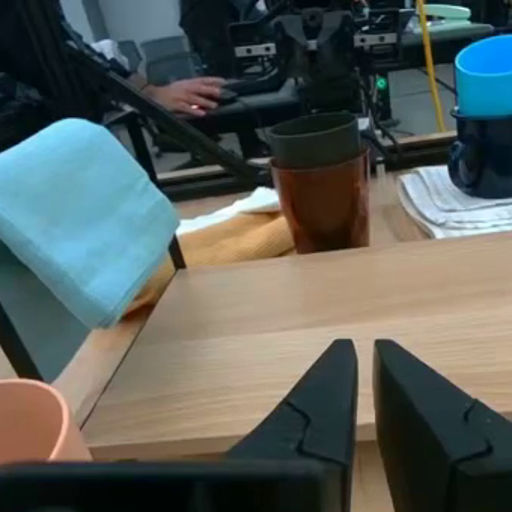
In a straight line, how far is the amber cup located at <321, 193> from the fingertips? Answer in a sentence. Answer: The separation between the fingertips and the amber cup located at <321, 193> measures 0.308 metres.
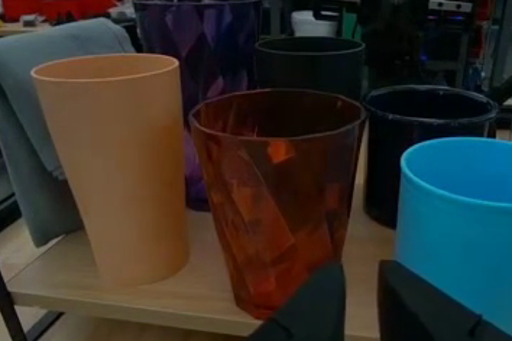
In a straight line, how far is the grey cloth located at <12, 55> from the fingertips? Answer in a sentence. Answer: The separation between the fingertips and the grey cloth located at <12, 55> measures 0.276 metres.
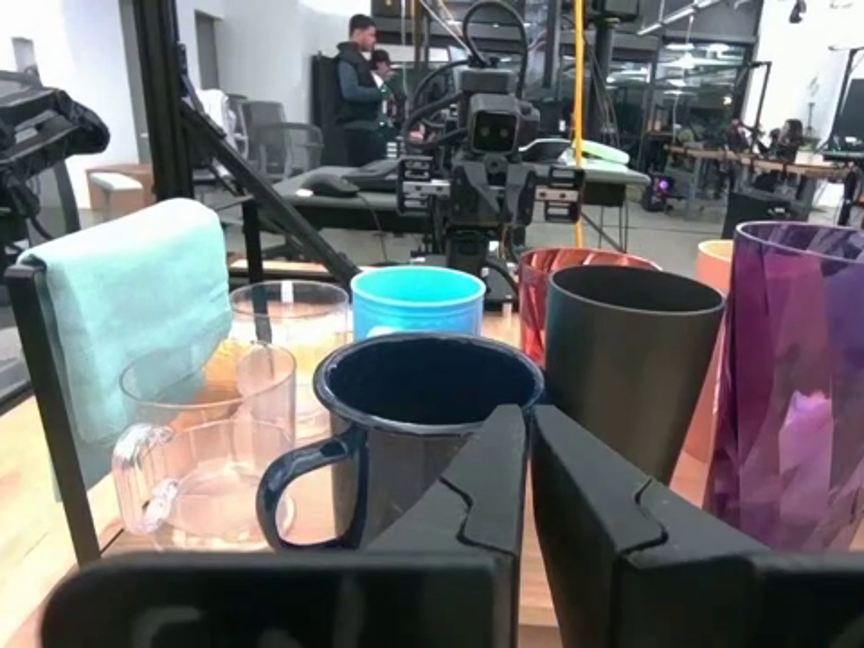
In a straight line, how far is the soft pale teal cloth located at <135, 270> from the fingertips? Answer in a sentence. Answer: The separation between the fingertips and the soft pale teal cloth located at <135, 270> measures 0.223 metres.
